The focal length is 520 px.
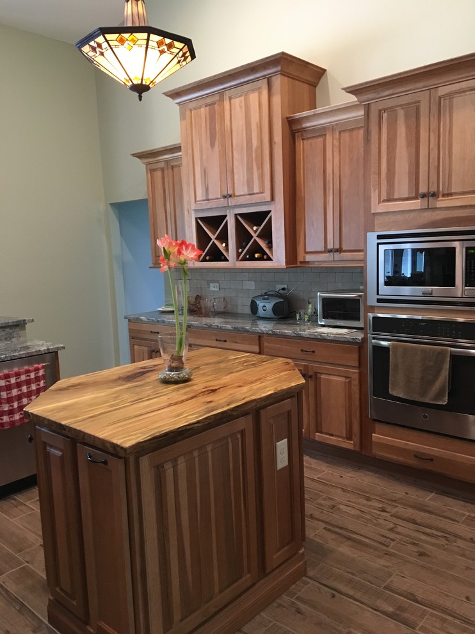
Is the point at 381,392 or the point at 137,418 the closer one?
the point at 137,418

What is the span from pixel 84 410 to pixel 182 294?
3365 millimetres

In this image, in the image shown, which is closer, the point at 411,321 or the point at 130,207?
the point at 411,321

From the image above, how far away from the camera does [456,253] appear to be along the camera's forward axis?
2963mm

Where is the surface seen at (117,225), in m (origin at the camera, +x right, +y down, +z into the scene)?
(-1.38, -1.05, 6.02)

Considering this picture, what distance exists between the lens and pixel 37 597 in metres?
2.41

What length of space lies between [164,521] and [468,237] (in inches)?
86.7

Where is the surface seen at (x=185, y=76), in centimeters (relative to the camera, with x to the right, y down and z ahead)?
(-49, -227, 496)

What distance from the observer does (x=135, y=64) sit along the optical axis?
2.33 meters

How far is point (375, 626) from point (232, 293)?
10.6 ft

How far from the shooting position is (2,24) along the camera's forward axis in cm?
499

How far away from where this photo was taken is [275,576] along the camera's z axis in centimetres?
232

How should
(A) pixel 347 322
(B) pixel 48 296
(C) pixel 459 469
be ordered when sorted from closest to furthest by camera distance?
(C) pixel 459 469 → (A) pixel 347 322 → (B) pixel 48 296

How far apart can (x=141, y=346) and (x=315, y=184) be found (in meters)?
2.26

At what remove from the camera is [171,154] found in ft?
15.7

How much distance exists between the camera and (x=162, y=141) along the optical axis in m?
5.27

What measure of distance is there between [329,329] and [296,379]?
4.70ft

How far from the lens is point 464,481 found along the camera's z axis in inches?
124

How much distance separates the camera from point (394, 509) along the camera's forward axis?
120 inches

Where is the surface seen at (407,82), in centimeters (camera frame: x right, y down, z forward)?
(98, -136, 303)

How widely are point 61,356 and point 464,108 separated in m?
4.47

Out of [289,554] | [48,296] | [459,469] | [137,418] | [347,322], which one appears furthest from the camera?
[48,296]

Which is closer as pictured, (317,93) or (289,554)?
(289,554)
